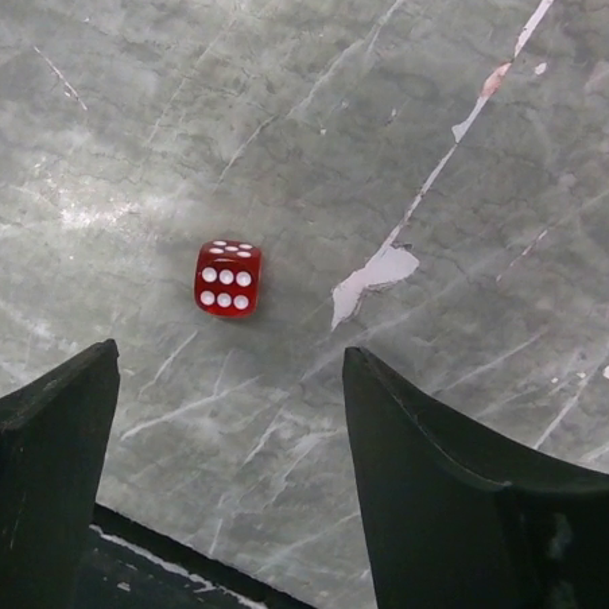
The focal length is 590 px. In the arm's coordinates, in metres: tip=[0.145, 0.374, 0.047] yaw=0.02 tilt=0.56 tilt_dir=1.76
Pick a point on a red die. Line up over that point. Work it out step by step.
Red die: at (225, 291)
Spot straight below the gripper: (244, 308)
Offset right in the image ~ -0.003 m
Offset up in the image ~ 0.011 m
Image right, in the arm's axes = (cos(yaw), sin(yaw)) = (cos(0.02), sin(0.02)) = (1.000, 0.020)
Image up, in the arm's axes = (-sin(yaw), cos(yaw)) = (-0.020, 1.000)
Move = offset right * image right + offset up * image up = -0.003 * (1.000, 0.020) + 0.011 * (-0.020, 1.000) = (-0.003, 0.011) m
Target = tip + move = (0.145, 0.374) + (-0.003, 0.011) = (0.142, 0.385) m
Length of the move = sqrt((-0.003)**2 + 0.011**2) = 0.011 m
Lined up to begin with (within 0.02 m)? 0.011 < 0.02, so yes
